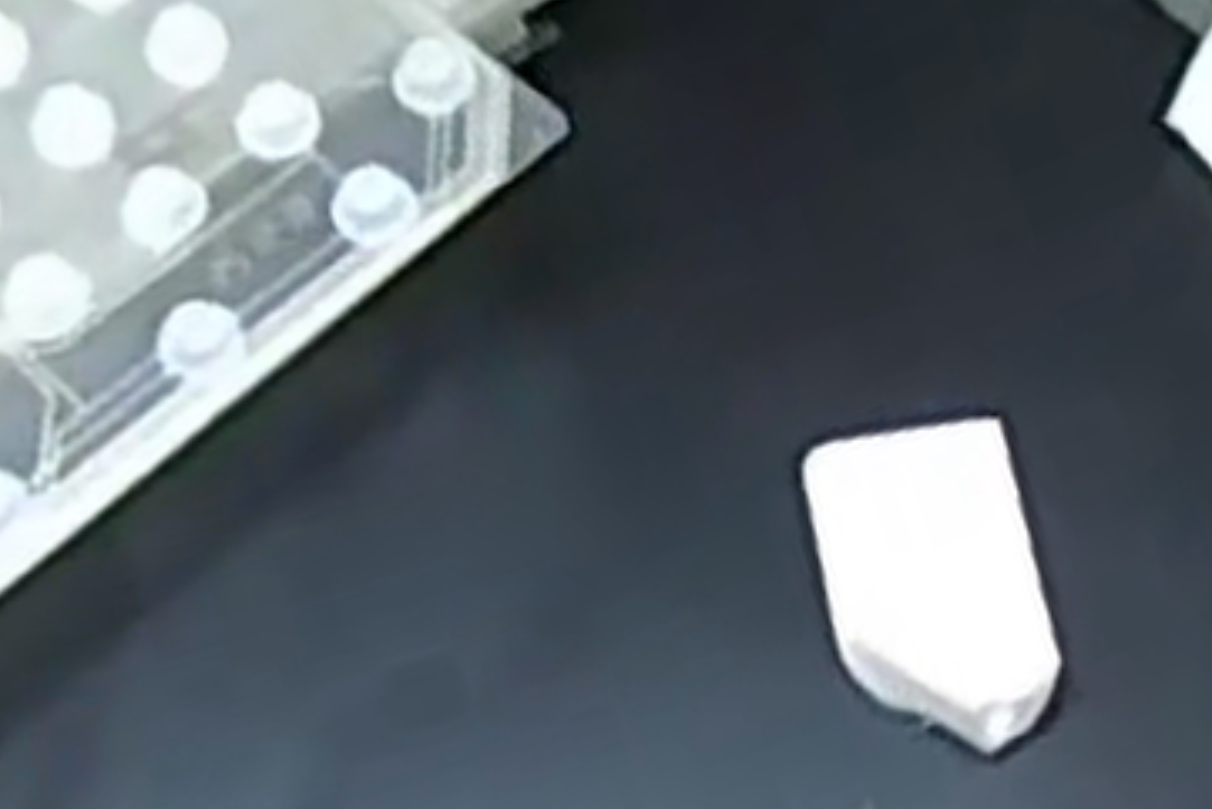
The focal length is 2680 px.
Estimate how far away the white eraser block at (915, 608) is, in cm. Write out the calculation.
Edges: (900, 427), (983, 756)
True size ≈ 4.2 cm
Apparent size = sqrt((983 - 900)^2 + (756 - 427)^2) = 339 px
Depth = focal length * true size / apparent size = 2680 * 4.2 / 339 = 33.2 cm
